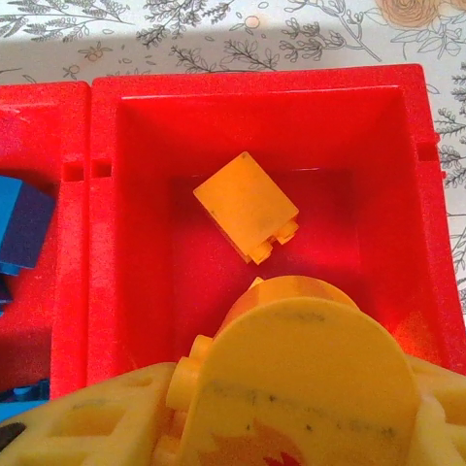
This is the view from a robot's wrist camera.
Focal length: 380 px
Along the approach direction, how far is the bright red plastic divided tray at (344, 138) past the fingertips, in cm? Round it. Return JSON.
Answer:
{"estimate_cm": 10}
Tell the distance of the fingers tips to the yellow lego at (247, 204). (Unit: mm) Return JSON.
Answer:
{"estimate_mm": 91}
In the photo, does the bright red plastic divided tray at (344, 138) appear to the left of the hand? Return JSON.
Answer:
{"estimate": false}
